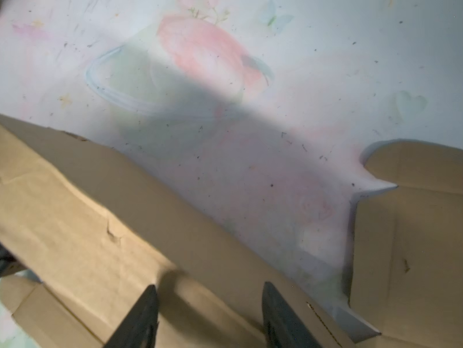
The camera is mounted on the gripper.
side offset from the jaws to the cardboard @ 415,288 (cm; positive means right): 23.7
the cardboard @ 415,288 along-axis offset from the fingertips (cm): 8.3
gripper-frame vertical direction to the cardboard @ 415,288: down
